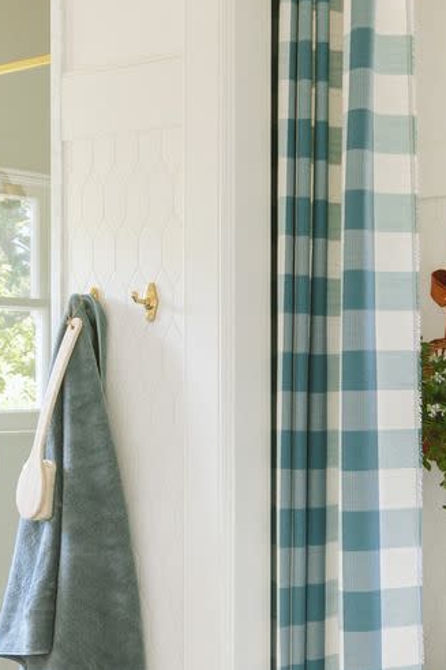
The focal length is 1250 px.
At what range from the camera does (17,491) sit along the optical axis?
3012mm

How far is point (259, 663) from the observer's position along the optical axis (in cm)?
282

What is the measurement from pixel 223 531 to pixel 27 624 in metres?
0.52

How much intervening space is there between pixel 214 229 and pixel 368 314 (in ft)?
1.28

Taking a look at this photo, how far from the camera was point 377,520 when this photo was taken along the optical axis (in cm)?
278

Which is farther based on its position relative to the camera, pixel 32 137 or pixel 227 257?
pixel 32 137

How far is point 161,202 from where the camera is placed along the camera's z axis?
9.71ft

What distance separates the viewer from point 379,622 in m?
2.76

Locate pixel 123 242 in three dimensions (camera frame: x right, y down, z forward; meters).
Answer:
(-0.23, -0.22, 3.03)

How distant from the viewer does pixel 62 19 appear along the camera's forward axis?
10.5 ft

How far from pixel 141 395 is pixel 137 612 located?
0.51 meters

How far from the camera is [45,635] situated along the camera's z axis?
9.49 feet

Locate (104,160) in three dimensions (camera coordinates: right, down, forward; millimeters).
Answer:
(-280, -413, 3094)

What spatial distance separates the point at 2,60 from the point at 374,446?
146 cm

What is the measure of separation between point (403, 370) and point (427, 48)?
1790 mm

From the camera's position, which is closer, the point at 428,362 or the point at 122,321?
the point at 122,321

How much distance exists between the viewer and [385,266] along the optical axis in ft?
9.31

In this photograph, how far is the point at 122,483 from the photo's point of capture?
118 inches

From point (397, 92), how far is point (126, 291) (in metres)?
0.78

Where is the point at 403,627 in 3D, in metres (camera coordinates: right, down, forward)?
(0.41, 0.67, 2.80)

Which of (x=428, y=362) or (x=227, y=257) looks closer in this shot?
(x=227, y=257)
